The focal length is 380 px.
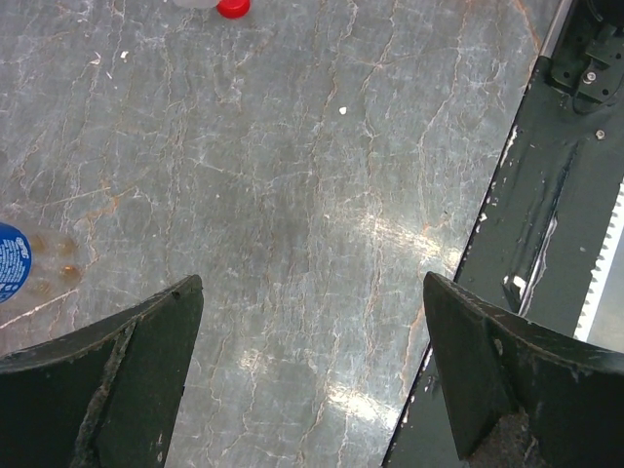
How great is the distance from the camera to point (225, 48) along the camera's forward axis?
0.348 metres

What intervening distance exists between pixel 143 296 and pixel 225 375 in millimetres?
95

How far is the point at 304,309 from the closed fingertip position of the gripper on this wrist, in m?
0.181

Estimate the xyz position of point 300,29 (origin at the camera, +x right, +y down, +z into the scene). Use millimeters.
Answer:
(-16, -192, 354)

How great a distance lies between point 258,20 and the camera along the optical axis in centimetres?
35.3

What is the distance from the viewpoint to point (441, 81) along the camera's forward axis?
35.7 cm

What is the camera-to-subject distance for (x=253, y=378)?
0.316 meters

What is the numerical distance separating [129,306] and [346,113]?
0.826ft

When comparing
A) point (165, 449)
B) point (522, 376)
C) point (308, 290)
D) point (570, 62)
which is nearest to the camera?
point (522, 376)

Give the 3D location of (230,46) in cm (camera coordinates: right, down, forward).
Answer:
(-8.0, -17.3, 34.8)

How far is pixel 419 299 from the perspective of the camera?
33.2 centimetres

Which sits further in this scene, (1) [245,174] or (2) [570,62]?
(2) [570,62]

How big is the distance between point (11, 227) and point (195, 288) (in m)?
0.192

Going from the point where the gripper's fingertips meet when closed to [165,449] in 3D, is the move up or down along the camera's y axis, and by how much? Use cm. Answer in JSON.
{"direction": "down", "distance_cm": 4.5}

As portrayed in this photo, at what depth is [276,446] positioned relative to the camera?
31.0 centimetres

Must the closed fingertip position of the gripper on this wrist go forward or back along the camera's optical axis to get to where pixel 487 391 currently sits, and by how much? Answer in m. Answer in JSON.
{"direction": "back", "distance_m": 0.053}

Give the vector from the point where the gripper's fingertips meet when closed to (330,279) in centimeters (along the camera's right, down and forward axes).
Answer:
(1.2, 1.8, 18.0)

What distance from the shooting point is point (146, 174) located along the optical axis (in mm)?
330

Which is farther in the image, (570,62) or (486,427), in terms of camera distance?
(570,62)

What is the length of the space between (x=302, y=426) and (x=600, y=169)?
0.356 metres

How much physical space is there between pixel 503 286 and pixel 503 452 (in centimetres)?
27.5

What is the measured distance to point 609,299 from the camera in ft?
1.116

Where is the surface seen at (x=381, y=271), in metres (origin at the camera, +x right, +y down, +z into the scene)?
(0.055, 0.032, 0.333)

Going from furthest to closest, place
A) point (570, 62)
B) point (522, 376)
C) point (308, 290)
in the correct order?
1. point (570, 62)
2. point (308, 290)
3. point (522, 376)

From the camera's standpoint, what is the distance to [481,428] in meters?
0.100

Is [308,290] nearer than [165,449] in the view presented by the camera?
No

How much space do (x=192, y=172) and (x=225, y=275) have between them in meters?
0.095
